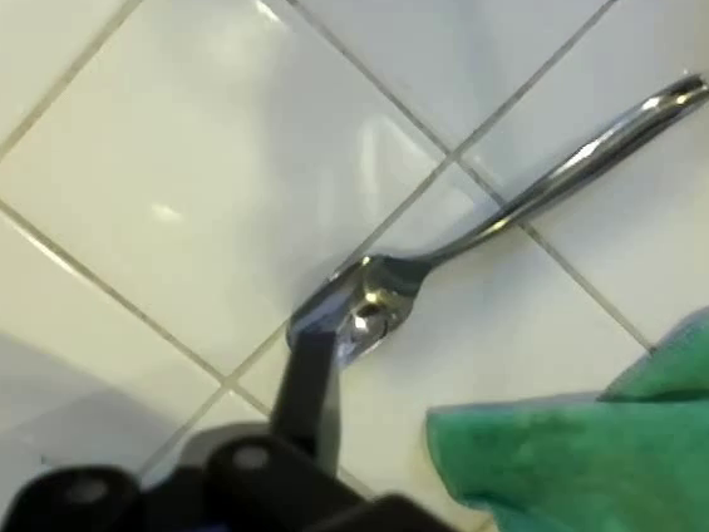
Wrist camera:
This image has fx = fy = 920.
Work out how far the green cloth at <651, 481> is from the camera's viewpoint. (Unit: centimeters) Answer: 33.9 cm
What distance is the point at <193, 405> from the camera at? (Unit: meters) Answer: 0.338 m
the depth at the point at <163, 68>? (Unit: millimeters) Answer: 294 mm
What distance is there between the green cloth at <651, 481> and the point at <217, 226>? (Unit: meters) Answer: 0.185 m
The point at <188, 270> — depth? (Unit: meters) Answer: 0.319 m
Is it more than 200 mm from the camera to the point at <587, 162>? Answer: Yes
